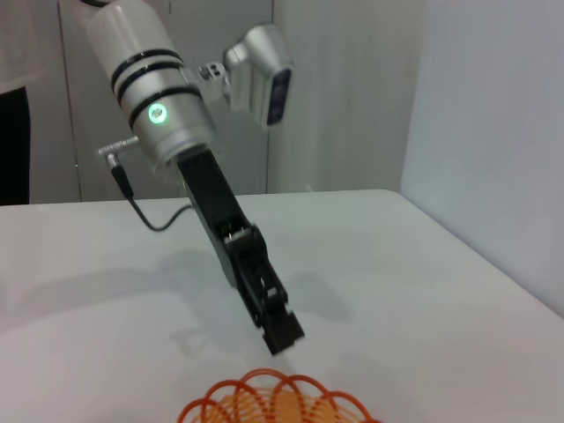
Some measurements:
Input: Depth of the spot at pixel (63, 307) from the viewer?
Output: Estimated at 50.6 centimeters.
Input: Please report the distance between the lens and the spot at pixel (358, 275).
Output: I'd say 60.6 centimeters.
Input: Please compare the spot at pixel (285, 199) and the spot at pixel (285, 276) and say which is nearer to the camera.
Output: The spot at pixel (285, 276) is closer to the camera.
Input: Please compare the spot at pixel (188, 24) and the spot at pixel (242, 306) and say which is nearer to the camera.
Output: Pretty sure it's the spot at pixel (242, 306).
